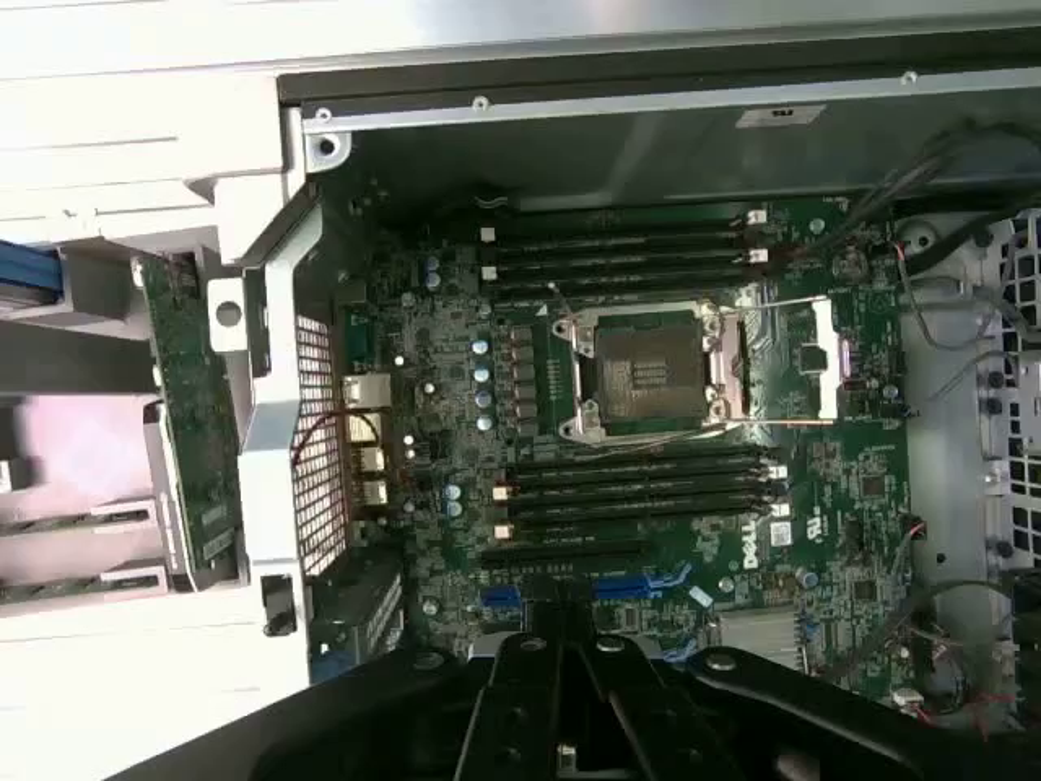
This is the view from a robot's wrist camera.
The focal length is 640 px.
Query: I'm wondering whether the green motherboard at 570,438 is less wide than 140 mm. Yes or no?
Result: No.
